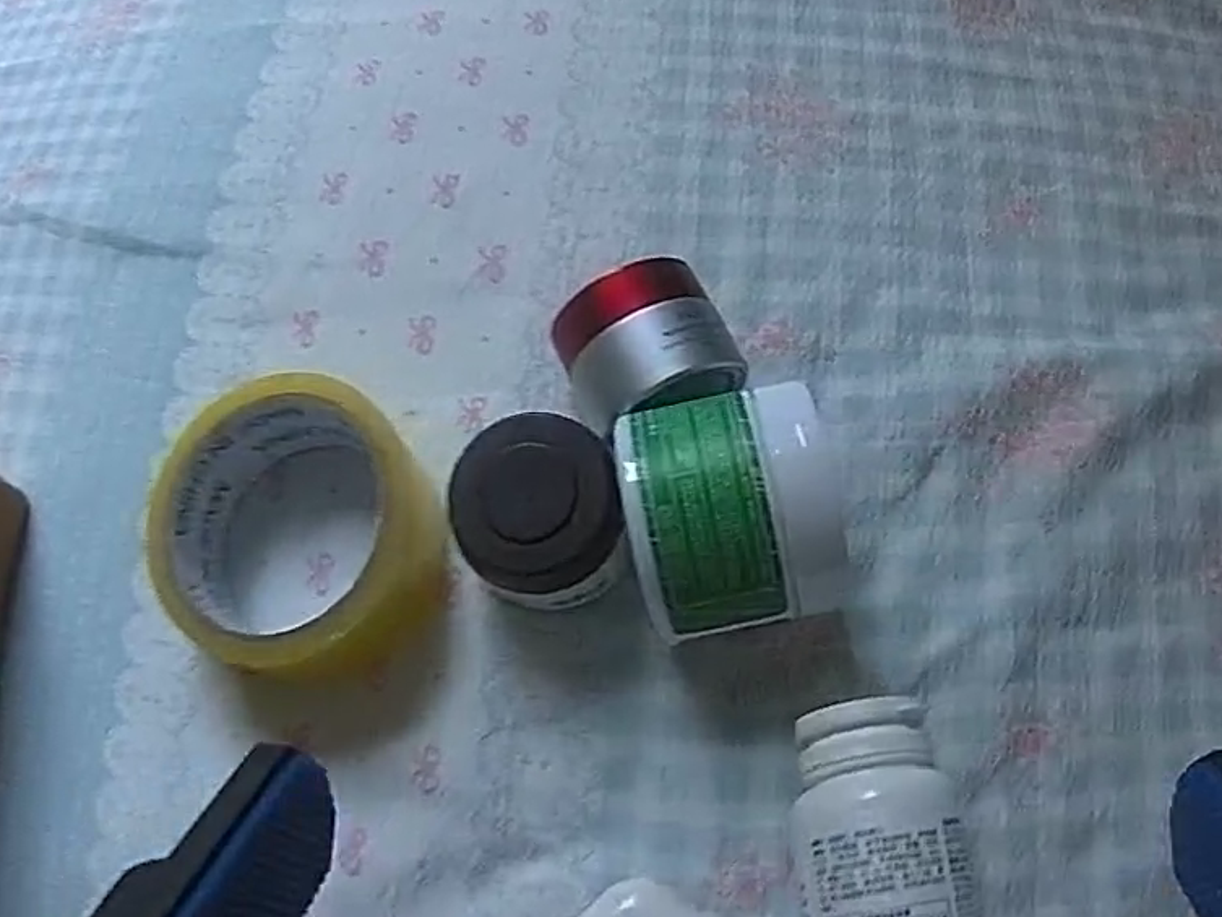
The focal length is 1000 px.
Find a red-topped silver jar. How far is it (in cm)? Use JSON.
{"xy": [648, 333], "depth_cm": 29.5}
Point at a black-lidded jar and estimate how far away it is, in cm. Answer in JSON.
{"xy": [537, 512], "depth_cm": 27.9}
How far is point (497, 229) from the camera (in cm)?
36.0
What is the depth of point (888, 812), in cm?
25.2
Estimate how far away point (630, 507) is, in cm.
26.0
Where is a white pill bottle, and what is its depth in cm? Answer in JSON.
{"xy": [891, 893], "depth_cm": 24.1}
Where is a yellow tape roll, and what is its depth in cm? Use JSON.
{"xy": [294, 523], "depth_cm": 32.2}
